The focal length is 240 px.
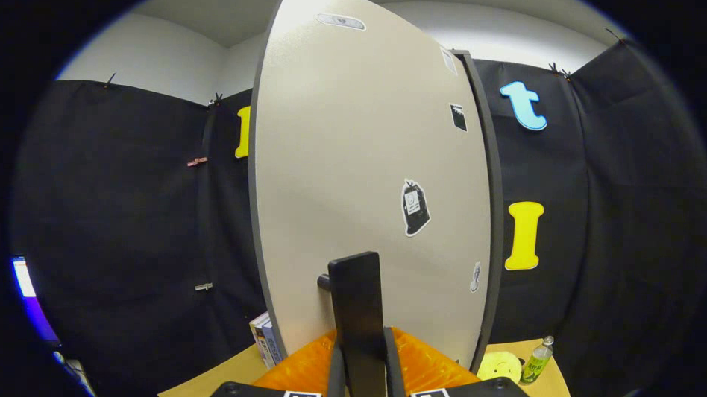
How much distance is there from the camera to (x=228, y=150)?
1022mm

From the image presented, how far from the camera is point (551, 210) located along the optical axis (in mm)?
759

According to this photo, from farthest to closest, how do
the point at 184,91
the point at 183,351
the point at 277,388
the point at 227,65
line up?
the point at 227,65
the point at 184,91
the point at 183,351
the point at 277,388

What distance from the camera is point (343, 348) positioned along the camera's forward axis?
10.2cm

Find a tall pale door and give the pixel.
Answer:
(361, 172)

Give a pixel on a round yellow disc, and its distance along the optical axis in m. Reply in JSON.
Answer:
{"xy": [500, 365], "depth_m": 0.430}

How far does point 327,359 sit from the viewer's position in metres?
0.09

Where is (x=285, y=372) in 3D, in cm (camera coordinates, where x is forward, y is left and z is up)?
(7.9, 3.3, -8.7)

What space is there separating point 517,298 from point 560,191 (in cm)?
56.0

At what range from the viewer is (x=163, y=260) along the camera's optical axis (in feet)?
2.50

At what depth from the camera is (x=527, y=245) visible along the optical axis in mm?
795

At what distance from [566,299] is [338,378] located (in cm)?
122.7

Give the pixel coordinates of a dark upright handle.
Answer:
[356,325]

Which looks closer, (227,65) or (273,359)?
(273,359)

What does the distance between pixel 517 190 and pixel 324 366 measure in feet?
3.26

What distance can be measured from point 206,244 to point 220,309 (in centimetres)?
36.4

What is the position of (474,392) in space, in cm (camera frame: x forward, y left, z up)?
(4.9, -4.1, -7.5)

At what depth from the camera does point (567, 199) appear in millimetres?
728

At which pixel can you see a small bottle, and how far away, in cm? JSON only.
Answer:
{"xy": [537, 361], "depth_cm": 36.1}

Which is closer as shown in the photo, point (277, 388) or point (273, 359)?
point (277, 388)

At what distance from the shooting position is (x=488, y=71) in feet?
2.72

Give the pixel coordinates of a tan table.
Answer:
(204, 383)
